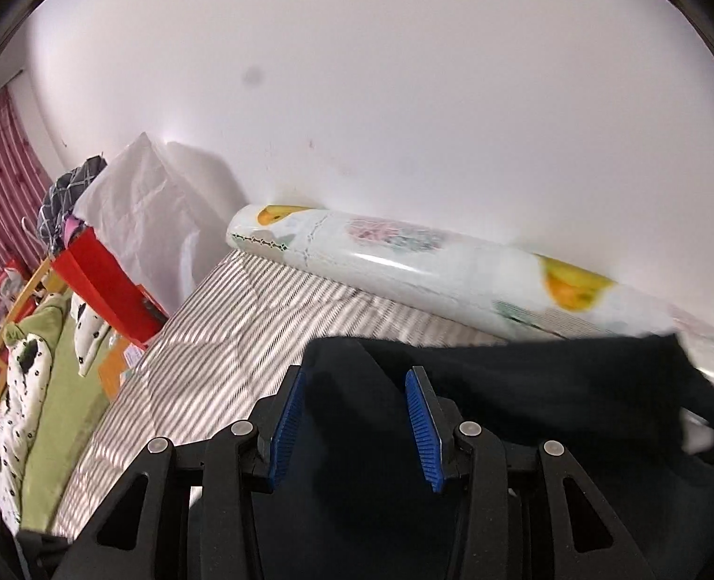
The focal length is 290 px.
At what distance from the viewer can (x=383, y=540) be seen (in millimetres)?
91

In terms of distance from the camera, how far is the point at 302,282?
249mm

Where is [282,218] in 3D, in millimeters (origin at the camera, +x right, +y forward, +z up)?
(-67, 253, 66)

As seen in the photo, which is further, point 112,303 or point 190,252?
point 112,303

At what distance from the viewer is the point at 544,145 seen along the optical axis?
0.415 ft

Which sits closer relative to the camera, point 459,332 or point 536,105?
point 536,105

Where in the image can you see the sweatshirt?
[538, 379]

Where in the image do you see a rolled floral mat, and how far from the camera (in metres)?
(420, 262), 0.189 metres

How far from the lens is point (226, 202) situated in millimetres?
326

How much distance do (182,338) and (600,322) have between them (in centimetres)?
33.4

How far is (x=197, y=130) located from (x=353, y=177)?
21.9 cm

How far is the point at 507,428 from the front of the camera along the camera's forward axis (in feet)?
0.39

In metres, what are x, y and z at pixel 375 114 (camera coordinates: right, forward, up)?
(0.013, 0.173, 0.120)

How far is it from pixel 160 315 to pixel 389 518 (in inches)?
20.23

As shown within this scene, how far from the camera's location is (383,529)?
94 mm

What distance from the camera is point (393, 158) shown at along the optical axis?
0.630ft

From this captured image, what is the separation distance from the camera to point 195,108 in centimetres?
24.2

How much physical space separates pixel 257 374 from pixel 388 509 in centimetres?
13.7

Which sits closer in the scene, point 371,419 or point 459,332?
point 371,419
